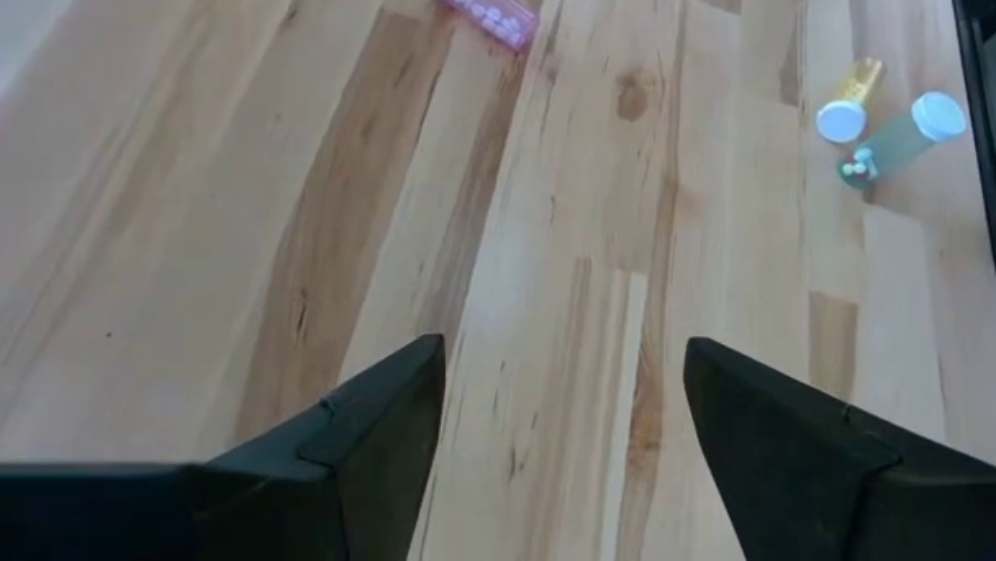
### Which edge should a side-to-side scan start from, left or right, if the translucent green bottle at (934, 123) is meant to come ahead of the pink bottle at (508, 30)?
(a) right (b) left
(a) right

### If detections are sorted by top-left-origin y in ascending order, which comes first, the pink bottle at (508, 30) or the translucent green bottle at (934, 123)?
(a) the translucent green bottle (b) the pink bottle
(b) the pink bottle

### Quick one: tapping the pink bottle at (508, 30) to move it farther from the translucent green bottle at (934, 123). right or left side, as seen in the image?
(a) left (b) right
(b) right

